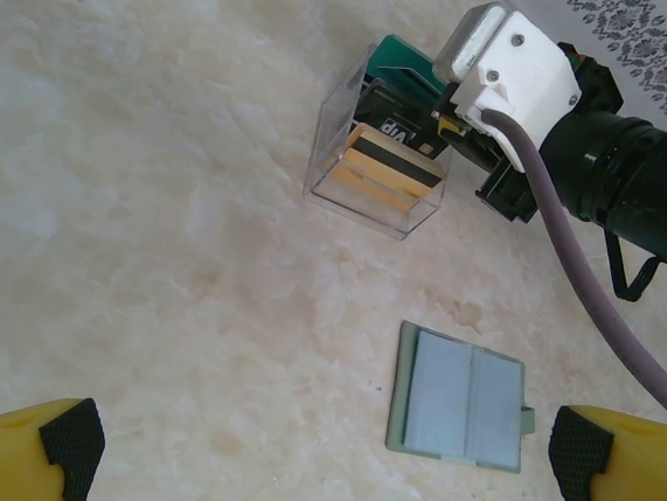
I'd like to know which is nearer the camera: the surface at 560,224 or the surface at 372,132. the surface at 560,224
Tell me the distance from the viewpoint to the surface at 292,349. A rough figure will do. 34 cm
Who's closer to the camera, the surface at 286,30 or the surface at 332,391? the surface at 332,391
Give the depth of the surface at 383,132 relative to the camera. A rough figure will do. 38 cm
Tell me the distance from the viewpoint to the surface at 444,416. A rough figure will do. 39 cm
